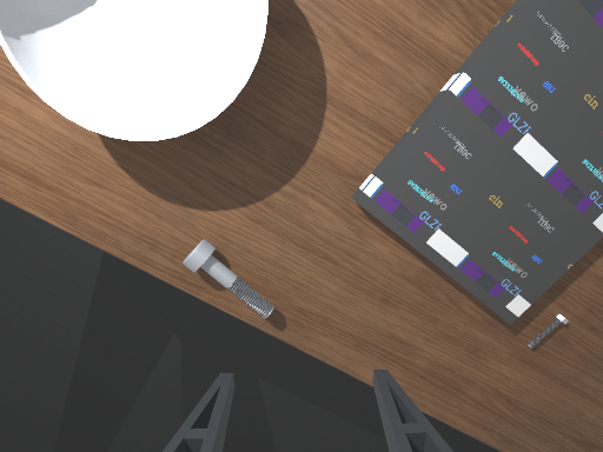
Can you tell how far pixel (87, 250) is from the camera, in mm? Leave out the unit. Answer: 1050
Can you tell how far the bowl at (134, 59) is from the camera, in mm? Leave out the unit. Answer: 224
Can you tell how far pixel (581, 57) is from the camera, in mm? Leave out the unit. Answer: 217
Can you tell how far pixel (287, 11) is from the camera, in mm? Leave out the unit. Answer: 221
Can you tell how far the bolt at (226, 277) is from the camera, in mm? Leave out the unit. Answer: 252
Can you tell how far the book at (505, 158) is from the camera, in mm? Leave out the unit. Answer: 234
